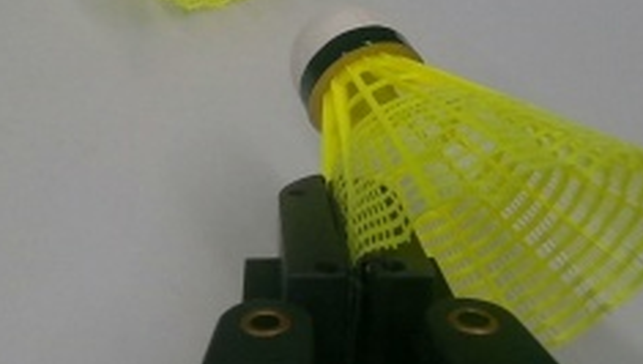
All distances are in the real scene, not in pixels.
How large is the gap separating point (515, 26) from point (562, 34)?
17mm

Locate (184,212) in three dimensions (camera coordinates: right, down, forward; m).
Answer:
(-0.040, 0.009, 0.169)

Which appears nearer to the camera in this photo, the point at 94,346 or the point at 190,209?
the point at 94,346

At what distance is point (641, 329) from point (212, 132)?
0.431 ft

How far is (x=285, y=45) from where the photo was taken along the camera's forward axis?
214 millimetres

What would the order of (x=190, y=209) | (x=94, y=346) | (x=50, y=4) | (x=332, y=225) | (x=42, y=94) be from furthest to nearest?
(x=50, y=4)
(x=42, y=94)
(x=190, y=209)
(x=94, y=346)
(x=332, y=225)

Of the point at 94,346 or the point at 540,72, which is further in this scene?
the point at 540,72

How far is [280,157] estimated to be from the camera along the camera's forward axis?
0.183 meters

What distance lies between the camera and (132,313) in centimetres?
15.0

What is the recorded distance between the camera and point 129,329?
5.80 inches

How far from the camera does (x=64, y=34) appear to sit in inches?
8.32

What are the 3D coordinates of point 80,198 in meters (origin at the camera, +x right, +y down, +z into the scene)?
(-0.071, 0.005, 0.170)

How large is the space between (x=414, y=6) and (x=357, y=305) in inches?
6.87

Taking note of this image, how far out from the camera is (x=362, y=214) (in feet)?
0.301

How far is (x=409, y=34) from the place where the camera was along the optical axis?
0.220 m

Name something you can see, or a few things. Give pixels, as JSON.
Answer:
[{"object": "yellow shuttlecock", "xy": [502, 192]}]

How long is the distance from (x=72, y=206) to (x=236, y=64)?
7.5cm

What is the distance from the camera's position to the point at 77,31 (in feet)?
0.699
